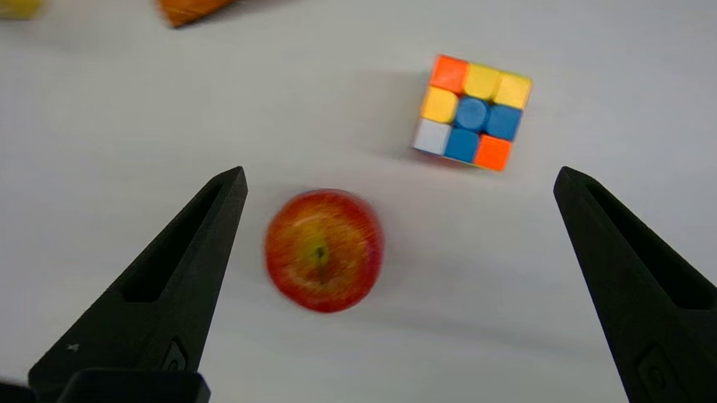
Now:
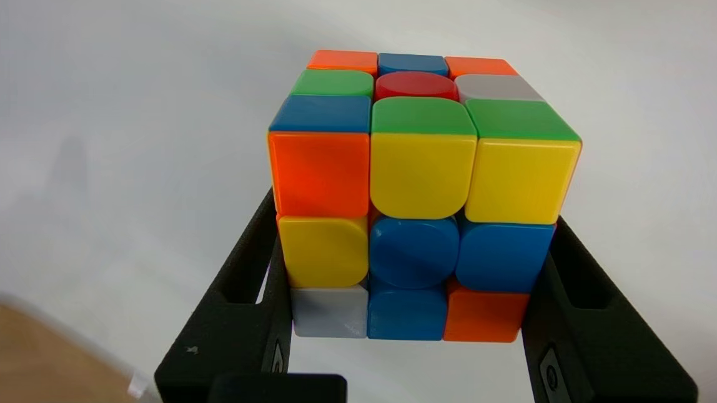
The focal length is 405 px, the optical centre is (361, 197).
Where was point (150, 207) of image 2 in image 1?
out of view
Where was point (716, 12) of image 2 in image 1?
[209, 33]
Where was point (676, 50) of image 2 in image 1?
[201, 59]
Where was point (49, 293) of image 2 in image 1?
out of view
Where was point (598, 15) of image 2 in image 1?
[154, 58]
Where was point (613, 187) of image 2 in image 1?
[209, 147]
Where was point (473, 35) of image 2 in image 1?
[93, 97]
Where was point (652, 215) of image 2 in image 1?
[238, 154]
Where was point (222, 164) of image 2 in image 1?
out of view
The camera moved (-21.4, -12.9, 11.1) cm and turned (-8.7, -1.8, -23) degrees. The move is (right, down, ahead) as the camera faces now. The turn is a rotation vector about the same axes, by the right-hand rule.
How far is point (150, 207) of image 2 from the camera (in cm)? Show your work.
In image 1: out of view, so can't triangulate
Estimated depth ≈ 25.2 cm
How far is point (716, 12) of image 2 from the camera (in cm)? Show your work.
In image 1: (209, 33)
Lens distortion: small
Corrected for the turn = (209, 33) rotated by (8.7, 1.8, 23) degrees = (305, -90)
Parallax in x = 305 - 716 = -411 px
Pixels from centre = 305 - 361 = -56 px
Depth = (focal length · move right - pixels from centre · move ahead) / parallax = (405 · (-21.4) - (-56) · 11.1) / (-411) = (-8667 - (-621.6)) / (-411) = -8045.4 / (-411) = 19.6 cm
